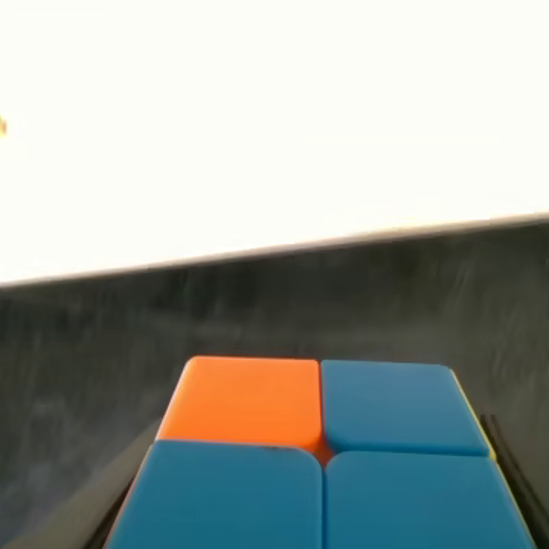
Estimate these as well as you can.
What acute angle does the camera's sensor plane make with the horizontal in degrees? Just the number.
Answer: 16
